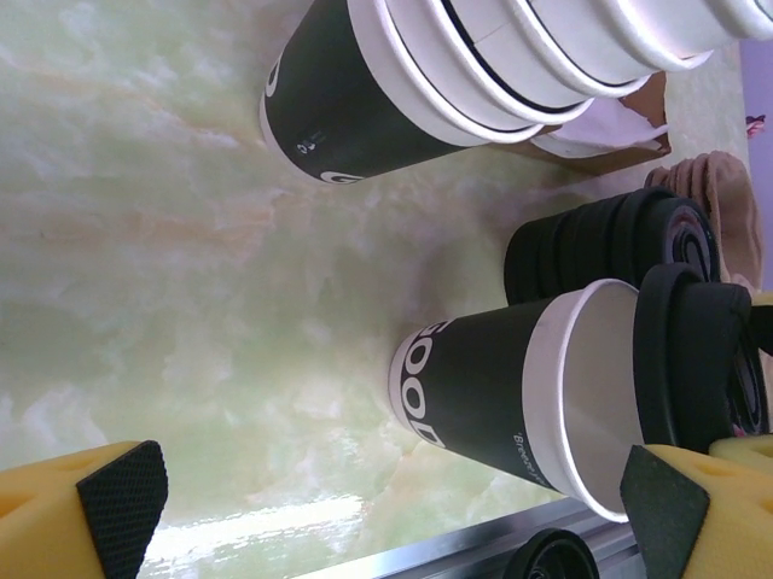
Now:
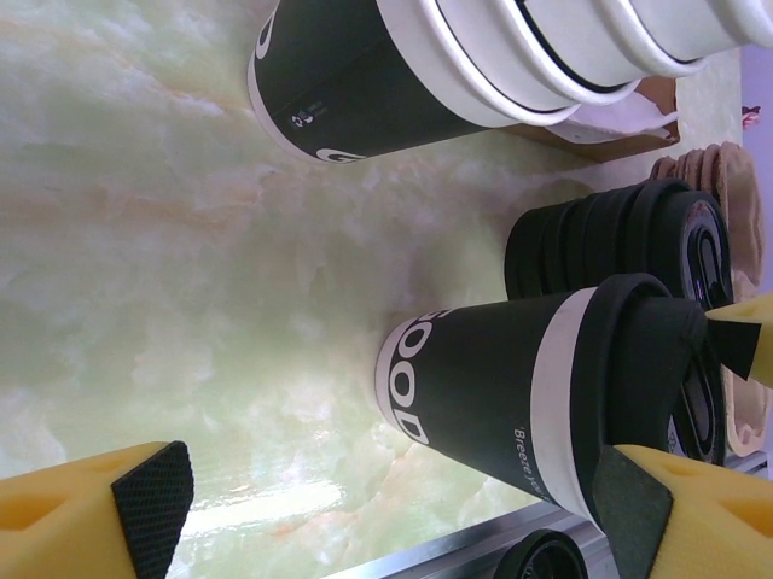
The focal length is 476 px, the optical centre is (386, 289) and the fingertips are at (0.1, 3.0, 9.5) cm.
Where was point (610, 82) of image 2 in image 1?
[559, 104]
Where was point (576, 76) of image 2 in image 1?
[527, 101]
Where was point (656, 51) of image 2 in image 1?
[583, 78]
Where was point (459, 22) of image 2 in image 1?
[426, 62]
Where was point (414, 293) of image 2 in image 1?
[418, 301]
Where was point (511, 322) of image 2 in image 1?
[506, 329]
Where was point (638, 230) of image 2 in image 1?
[623, 237]
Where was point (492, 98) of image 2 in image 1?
[459, 122]
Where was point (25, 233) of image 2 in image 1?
[74, 252]
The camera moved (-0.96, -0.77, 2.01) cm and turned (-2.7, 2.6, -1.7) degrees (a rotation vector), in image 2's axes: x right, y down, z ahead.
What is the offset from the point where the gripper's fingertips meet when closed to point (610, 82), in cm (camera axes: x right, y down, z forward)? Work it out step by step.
Match in image 1: (559, 104)
Lens distortion: small
Corrected for the turn = (559, 104) rotated by (2.7, -2.6, 1.7) degrees = (544, 86)
Parallax in x = 544 - 610 = -66 px
Pixels from centre = 544 - 386 = 158 px
Depth = (focal length * move right - pixels from centre * move ahead) / parallax = (476 * (-0.96) - 158 * 2.01) / (-66) = (-456.96 - 317.58) / (-66) = -774.54 / (-66) = 11.7 cm
Right of the camera = (x - centre x) * depth / focal length = (610 - 386) * 11.7 / 476 = 5.5 cm
Down from the camera = (y - centre y) * depth / focal length = (82 - 289) * 11.7 / 476 = -5.1 cm
Offset = (right, down, depth) - fingertips = (5.5, -5.1, 11.7) - (0.1, 3.0, 9.5) = (5.4, -8.1, 2.2) cm
Between the fingers? no
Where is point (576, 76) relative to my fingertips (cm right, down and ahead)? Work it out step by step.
Match in image 1: (527, 101)
Lens distortion: small
Corrected for the turn = (527, 101) rotated by (2.7, -2.6, 1.7) degrees = (512, 81)
Parallax in x = 512 - 576 = -64 px
Pixels from centre = 512 - 386 = 126 px
Depth = (focal length * move right - pixels from centre * move ahead) / parallax = (476 * (-0.96) - 126 * 2.01) / (-64) = (-456.96 - 253.26) / (-64) = -710.22 / (-64) = 11.1 cm
Right of the camera = (x - centre x) * depth / focal length = (576 - 386) * 11.1 / 476 = 4.4 cm
Down from the camera = (y - centre y) * depth / focal length = (76 - 289) * 11.1 / 476 = -5.0 cm
Offset = (right, down, depth) - fingertips = (4.4, -5.0, 11.1) - (0.1, 3.0, 9.5) = (4.3, -8.0, 1.6) cm
Between the fingers? no
